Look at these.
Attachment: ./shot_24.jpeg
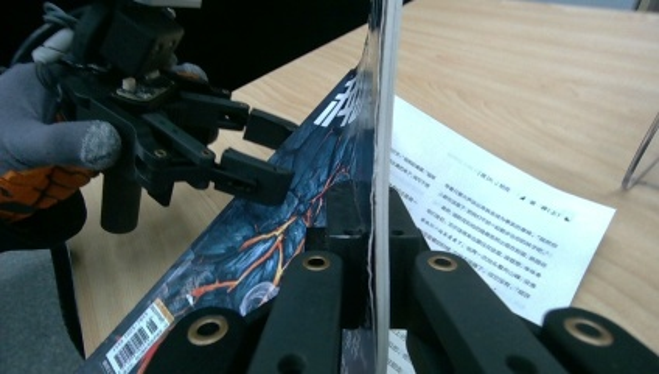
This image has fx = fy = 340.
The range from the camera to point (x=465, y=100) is 31.8 cm.
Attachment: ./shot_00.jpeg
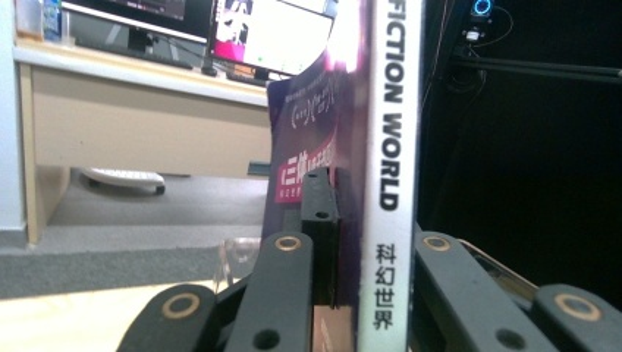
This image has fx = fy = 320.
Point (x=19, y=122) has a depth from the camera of 105.0 cm.
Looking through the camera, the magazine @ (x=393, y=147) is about 5.6 cm away.
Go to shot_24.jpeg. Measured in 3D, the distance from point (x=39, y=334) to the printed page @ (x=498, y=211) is 137.8 cm.
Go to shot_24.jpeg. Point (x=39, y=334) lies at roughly 104.5 cm from the camera.
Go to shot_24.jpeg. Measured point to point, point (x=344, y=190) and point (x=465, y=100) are 25.3 cm apart.
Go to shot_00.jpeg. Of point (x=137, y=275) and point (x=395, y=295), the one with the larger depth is point (x=137, y=275).
